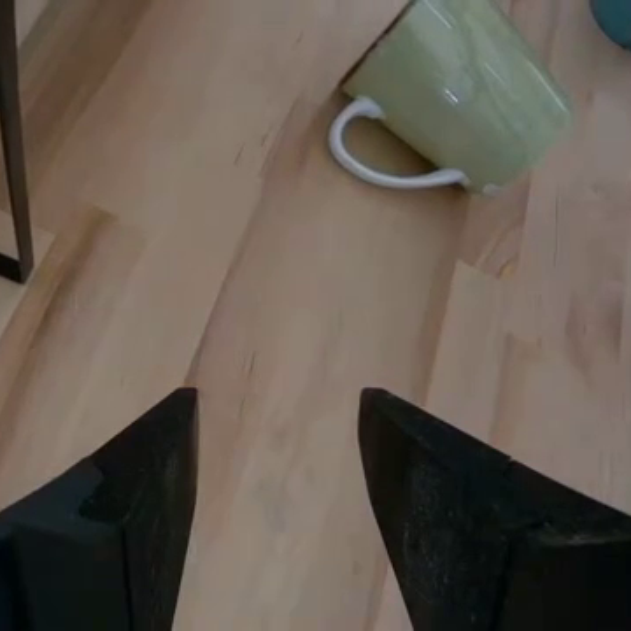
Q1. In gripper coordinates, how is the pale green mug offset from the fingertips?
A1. 111 mm right, 75 mm up and 256 mm forward, relative to the hand.

